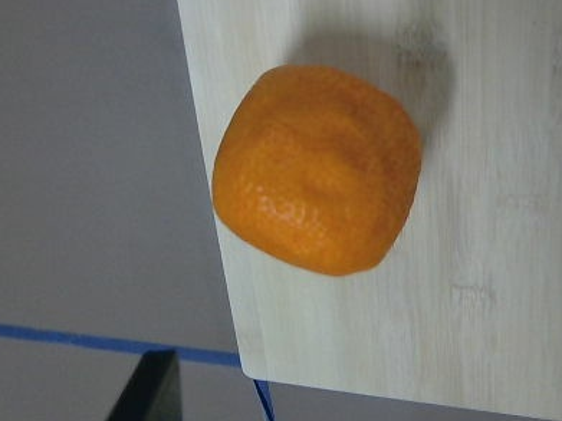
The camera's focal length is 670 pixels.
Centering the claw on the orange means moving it 2 cm to the left and 4 cm up.
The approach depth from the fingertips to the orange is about 6 cm.
